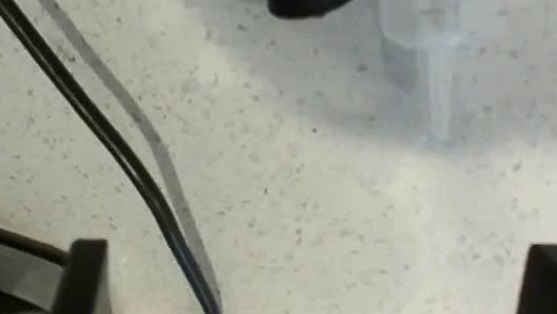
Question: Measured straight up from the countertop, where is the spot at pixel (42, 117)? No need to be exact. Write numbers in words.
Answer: Zero centimetres.

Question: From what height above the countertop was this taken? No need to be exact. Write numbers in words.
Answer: Twenty-one centimetres.

